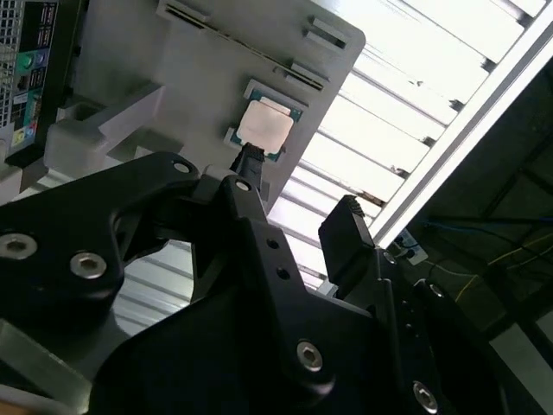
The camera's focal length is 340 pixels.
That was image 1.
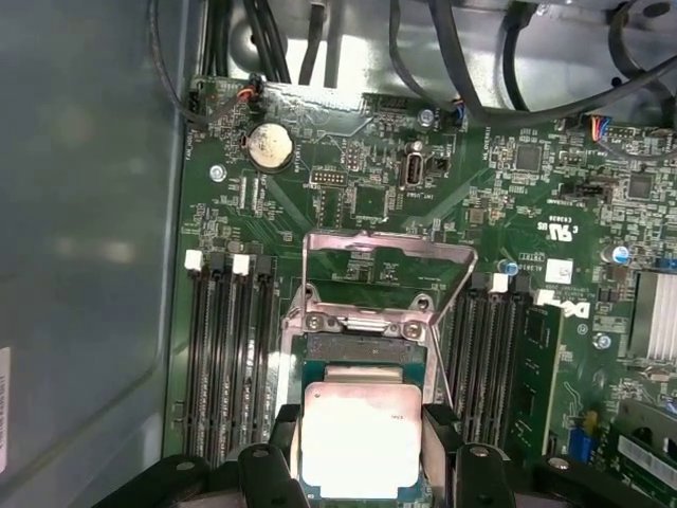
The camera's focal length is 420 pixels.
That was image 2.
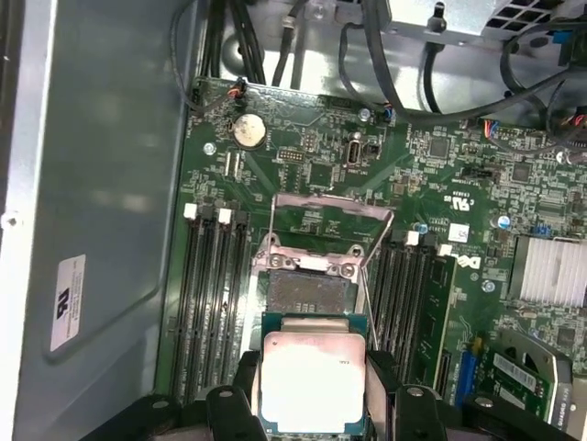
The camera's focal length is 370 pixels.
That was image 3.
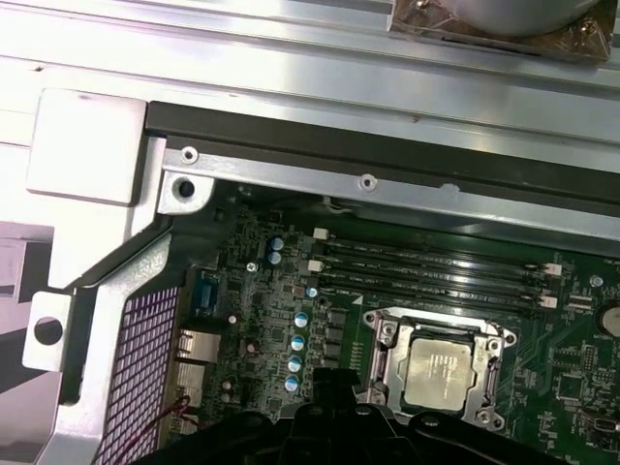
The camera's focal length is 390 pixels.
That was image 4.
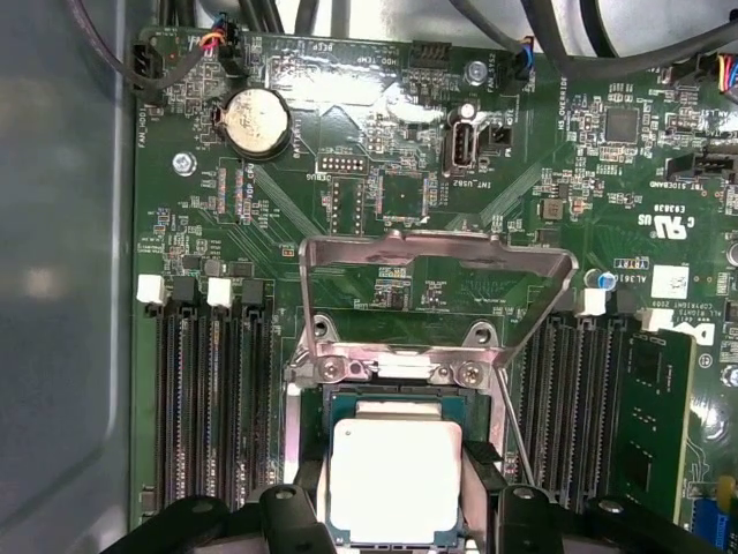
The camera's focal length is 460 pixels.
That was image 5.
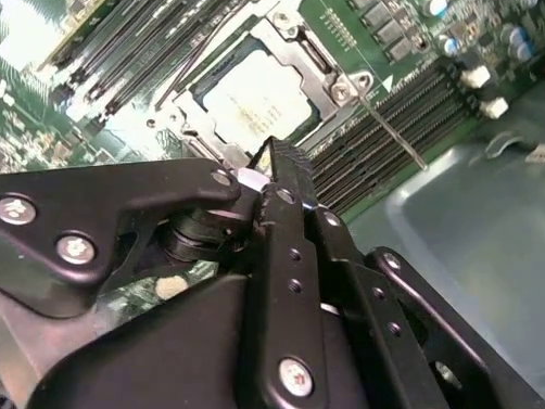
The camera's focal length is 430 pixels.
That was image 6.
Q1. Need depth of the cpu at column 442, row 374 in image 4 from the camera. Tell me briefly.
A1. Depth: 0.246m.

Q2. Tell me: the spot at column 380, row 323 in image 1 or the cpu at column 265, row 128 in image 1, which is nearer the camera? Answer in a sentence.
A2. The closer one is the spot at column 380, row 323 in image 1.

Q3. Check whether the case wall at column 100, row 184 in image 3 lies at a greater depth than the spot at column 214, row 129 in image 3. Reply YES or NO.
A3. NO

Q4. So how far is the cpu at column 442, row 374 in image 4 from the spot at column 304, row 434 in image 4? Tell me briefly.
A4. Estimated: 0.172m.

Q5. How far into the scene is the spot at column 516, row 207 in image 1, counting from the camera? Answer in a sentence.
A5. Its depth is about 1.238m.

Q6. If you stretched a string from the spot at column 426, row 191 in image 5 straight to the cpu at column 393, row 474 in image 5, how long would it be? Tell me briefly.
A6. Looks like 0.095m.

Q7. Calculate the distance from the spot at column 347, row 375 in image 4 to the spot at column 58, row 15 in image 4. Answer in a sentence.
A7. It's about 0.316m.

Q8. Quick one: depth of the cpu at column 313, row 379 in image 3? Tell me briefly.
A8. Around 0.151m.

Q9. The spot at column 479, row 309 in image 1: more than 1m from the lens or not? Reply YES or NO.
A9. YES

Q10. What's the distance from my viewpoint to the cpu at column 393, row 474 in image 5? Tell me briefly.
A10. 0.150m, roughly.

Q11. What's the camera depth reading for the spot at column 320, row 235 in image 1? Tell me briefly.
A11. Somewhere near 0.159m.

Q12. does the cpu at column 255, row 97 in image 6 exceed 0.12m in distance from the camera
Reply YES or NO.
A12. YES

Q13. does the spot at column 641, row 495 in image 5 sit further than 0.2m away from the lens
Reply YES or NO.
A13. NO

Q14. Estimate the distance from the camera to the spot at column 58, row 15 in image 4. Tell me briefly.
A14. 0.275m from the camera.

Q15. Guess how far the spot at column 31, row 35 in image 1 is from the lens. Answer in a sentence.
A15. It's about 0.255m away.

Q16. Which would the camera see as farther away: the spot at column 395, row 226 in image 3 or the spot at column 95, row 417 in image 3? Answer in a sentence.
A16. It would be the spot at column 395, row 226 in image 3.

